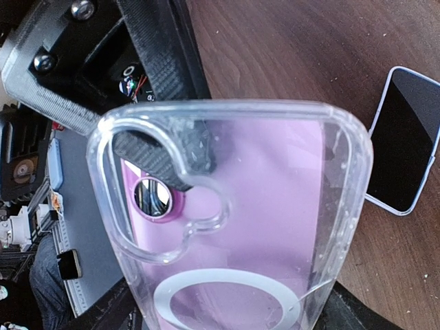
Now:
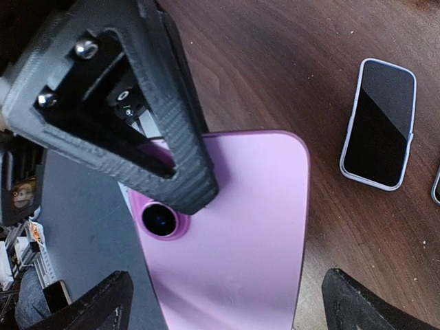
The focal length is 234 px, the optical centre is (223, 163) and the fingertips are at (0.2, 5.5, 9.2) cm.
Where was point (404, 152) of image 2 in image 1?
[422, 176]
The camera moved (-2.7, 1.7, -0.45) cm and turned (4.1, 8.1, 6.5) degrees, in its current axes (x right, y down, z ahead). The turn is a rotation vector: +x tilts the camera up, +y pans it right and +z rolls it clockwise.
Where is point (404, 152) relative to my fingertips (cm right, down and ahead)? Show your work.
Match in image 1: (422, 176)
Lens distortion: too large to triangulate
Depth by eye ≈ 20.0 cm
Right of the camera ≈ 19.6 cm
Down from the camera ≈ -1.1 cm
From the fingertips = (right, down, depth) − fingertips = (19.6, -1.1, 20.0) − (0.2, 5.5, 9.2) = (19.4, -6.6, 10.8) cm
Between the fingers? no
